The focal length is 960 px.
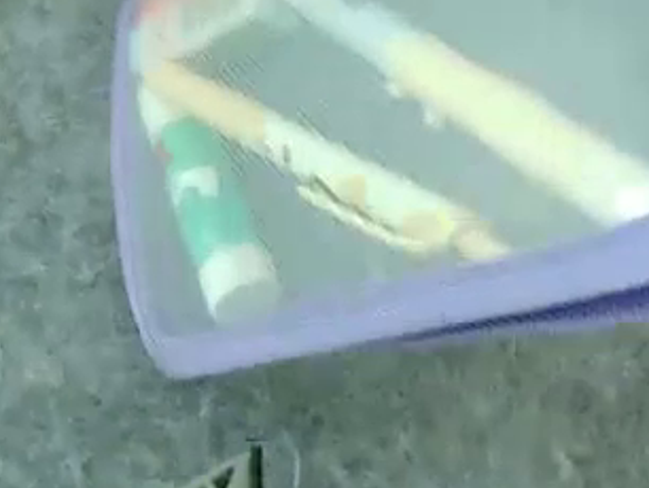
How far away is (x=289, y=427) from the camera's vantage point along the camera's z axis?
0.975ft

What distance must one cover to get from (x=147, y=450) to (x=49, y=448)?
0.093 ft

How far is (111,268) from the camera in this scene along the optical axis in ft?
0.976

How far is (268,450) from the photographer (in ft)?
0.967

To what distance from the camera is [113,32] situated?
1.031 feet

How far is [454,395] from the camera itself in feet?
1.019

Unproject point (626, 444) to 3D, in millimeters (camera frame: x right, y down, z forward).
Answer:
(103, 68, 319)

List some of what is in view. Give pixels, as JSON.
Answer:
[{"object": "stationery", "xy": [304, 155]}]

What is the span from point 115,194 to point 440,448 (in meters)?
0.131

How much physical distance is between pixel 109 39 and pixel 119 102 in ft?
0.082

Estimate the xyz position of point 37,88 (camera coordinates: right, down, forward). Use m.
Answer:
(-0.089, -0.048, 0.305)

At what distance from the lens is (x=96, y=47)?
31.2cm

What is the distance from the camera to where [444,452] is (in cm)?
30.6

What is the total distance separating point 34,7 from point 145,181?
0.234ft

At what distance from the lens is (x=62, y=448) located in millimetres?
283
